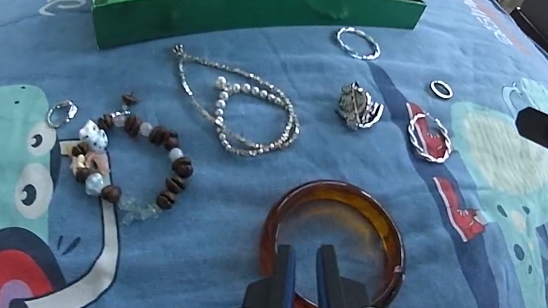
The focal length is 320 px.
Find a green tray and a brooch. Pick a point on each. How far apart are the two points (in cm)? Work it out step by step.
Green tray: pixel (252, 12), depth ≈ 21.8 cm
Brooch: pixel (359, 111), depth ≈ 20.1 cm
Difference in the image plane ≈ 10.9 cm
Depth difference = 21.8 − 20.1 = 1.7 cm
Straight-line distance = √(difference in the image plane² + depth difference²) = √(10.9² + 1.7²) = 11.0 cm
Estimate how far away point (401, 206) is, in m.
0.185
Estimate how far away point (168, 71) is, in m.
0.190
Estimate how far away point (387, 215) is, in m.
0.171
